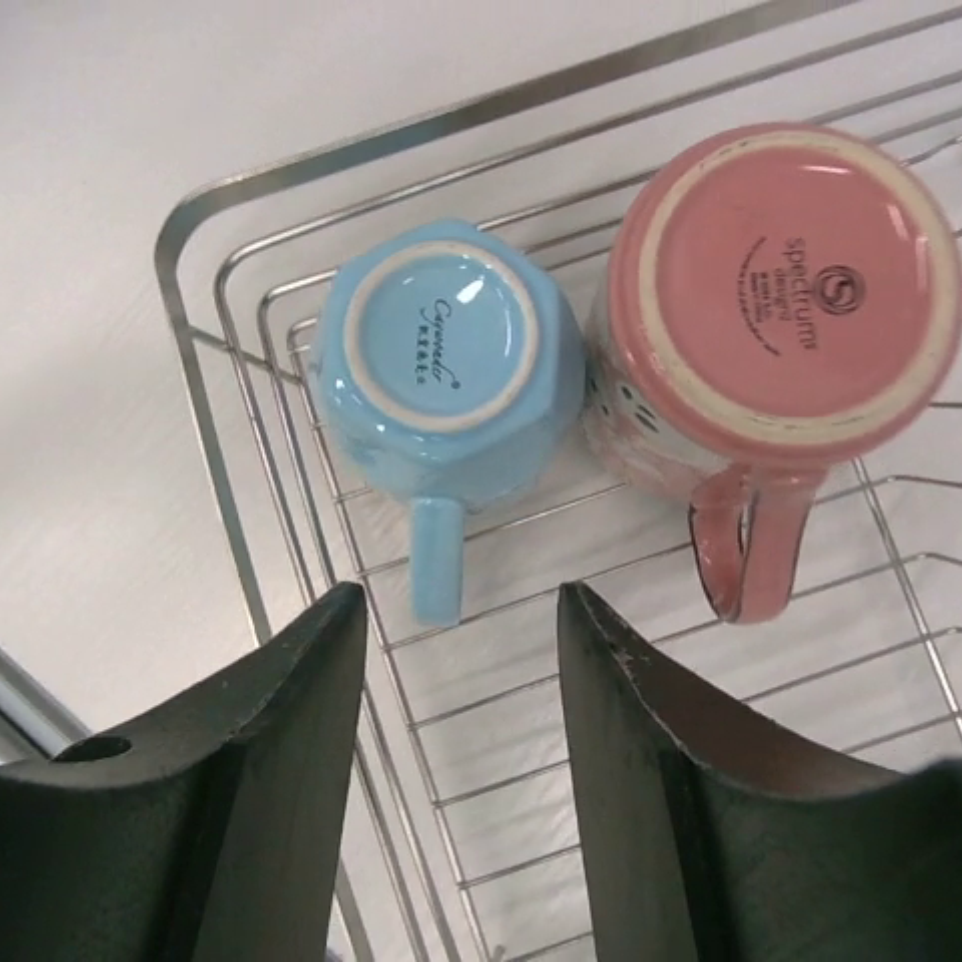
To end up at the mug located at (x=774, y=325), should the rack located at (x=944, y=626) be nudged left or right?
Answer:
left
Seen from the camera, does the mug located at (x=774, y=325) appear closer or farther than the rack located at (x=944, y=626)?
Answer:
closer
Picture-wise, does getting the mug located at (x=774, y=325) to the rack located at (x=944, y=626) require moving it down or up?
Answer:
down
